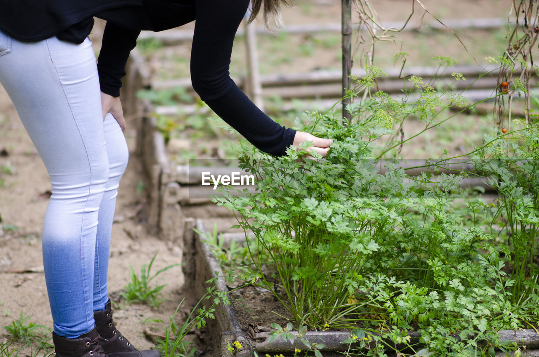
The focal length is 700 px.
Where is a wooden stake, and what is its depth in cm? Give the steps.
Location: (252, 67)
Endpoints: (249, 24), (260, 109)
Span in pixels = √((260 - 249)² + (109 - 24)²) = 86 px
True span ≈ 42.0 cm
Distance = focal length · true span / span in pixels = 700 · 42.0 / 86 = 341.9 cm
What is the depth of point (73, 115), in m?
1.41
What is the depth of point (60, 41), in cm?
137.9
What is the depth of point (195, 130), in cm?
318.2
